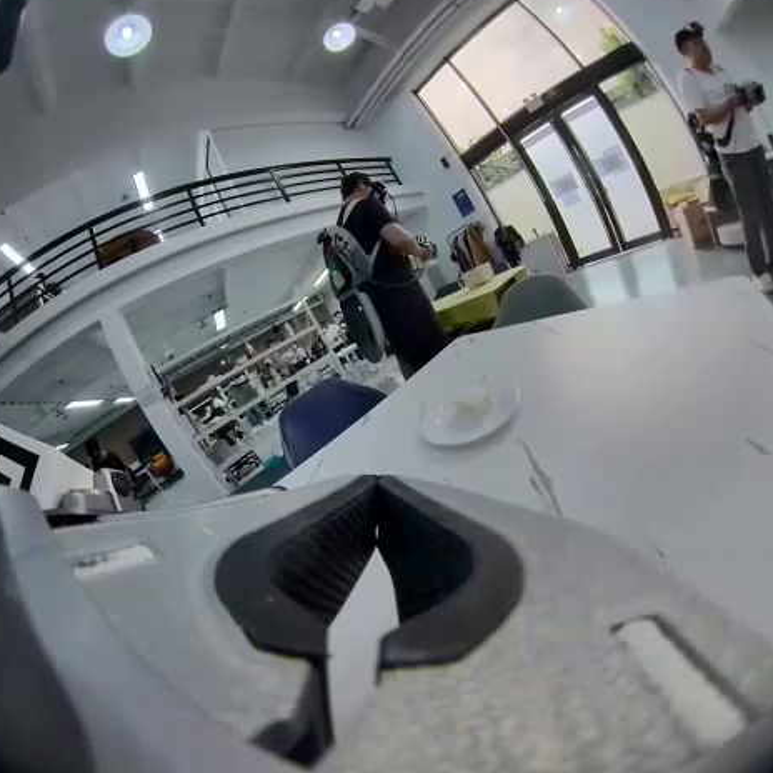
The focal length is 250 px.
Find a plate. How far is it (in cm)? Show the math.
Pixel: (470, 415)
Edge pixels: (422, 436), (518, 394)
Size in the image = sqrt((518 - 422)^2 + (436 - 394)^2) = 105 px
Physical size: about 14.8 cm
Depth = focal length * physical size / size in the image = 250 * 14.8 / 105 = 35.2 cm
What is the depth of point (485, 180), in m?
3.534
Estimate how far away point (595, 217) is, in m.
2.702
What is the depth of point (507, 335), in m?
0.539
